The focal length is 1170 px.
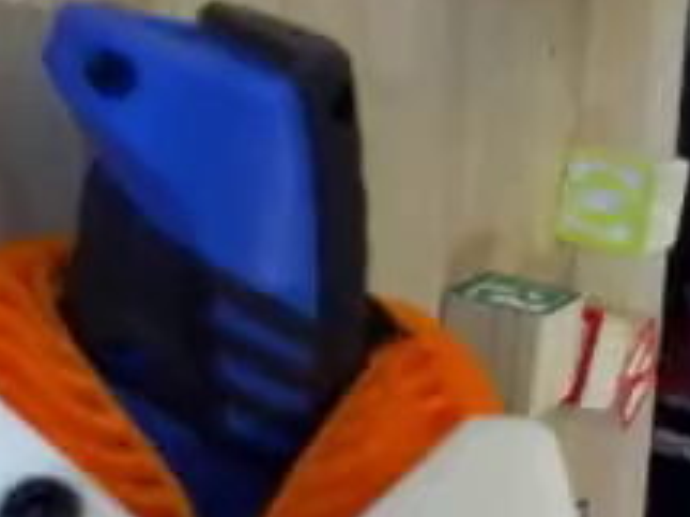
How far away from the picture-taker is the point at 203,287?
0.578 feet

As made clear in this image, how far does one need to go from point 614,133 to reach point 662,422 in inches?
91.38

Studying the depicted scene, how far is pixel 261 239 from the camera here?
0.506 feet

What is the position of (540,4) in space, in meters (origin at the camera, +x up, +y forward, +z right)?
(0.072, 0.339, 0.055)

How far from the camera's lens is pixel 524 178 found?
1.175ft

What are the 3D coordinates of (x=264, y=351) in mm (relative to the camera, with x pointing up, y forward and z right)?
(-13, 161, -11)

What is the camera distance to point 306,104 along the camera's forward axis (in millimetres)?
152

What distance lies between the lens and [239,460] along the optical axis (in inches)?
6.60

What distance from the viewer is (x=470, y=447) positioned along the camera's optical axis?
0.537ft

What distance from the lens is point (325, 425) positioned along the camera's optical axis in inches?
6.75

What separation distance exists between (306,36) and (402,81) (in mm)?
124

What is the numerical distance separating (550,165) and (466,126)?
6.4cm

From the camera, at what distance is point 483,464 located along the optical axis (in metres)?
0.16

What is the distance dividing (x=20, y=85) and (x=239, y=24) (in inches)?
1.60

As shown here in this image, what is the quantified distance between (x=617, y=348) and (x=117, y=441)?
0.24 m

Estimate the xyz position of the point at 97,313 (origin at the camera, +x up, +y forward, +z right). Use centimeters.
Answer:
(-0.9, 18.4, -3.9)

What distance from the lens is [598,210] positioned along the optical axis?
1.244ft
